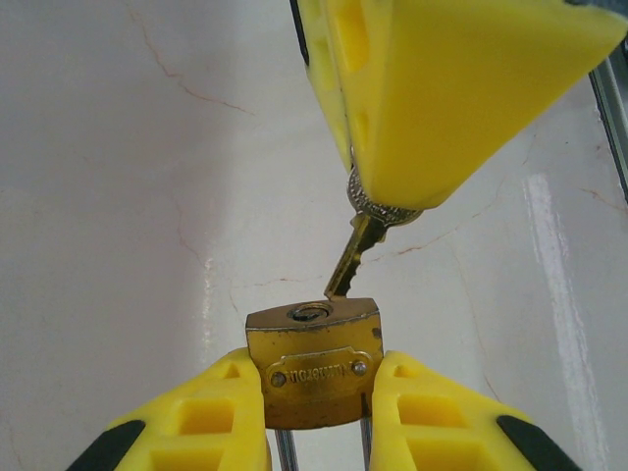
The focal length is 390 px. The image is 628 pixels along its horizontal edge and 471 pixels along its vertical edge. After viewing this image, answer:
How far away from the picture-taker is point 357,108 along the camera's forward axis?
0.065m

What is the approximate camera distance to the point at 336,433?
20.5 centimetres

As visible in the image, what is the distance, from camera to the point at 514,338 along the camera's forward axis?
7.87 inches

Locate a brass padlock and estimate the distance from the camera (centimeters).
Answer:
(314, 358), 8.1 centimeters

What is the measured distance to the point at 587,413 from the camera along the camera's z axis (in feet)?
0.604

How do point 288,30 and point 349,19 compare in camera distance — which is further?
point 288,30

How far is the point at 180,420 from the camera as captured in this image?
0.215ft

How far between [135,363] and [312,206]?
0.149 metres

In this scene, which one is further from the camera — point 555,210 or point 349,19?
point 555,210

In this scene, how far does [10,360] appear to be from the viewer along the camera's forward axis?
261 millimetres

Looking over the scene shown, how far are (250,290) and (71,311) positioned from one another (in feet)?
0.428

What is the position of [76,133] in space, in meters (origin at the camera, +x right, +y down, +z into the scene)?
(-0.192, -0.081, 0.307)

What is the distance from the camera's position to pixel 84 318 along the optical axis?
0.258m

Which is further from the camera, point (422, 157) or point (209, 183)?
point (209, 183)

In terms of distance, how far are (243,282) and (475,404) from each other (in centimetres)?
18.8

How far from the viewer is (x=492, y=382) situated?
7.74 inches

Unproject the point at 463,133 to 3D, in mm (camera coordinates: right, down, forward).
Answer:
(23, -16, 60)

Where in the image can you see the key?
(359, 245)
